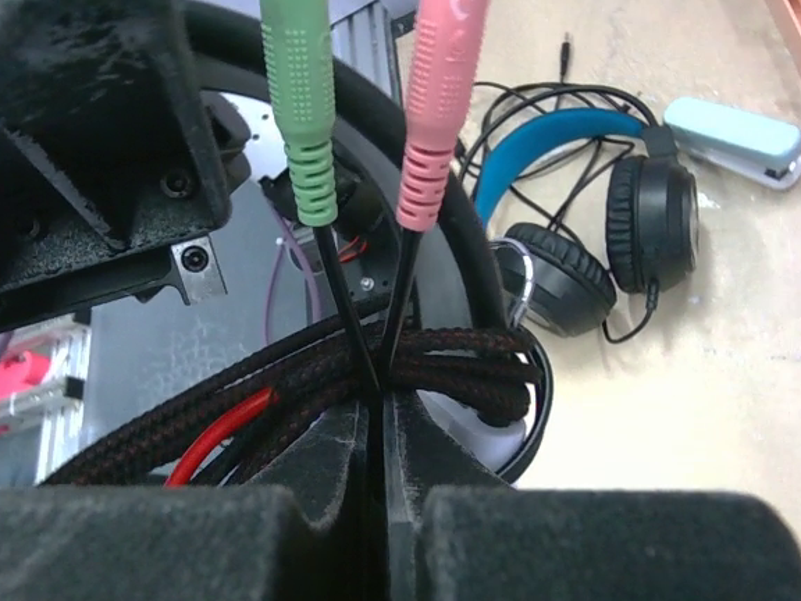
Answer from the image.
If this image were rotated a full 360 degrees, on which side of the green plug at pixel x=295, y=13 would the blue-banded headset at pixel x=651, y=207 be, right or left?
right
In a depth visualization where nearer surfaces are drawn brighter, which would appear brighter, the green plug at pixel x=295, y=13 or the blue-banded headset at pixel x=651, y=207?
the green plug
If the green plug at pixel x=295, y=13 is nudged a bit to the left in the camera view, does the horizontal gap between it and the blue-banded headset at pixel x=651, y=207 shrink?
no
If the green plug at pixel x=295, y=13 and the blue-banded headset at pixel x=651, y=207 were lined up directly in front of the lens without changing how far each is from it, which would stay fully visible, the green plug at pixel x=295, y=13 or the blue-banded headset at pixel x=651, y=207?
the green plug
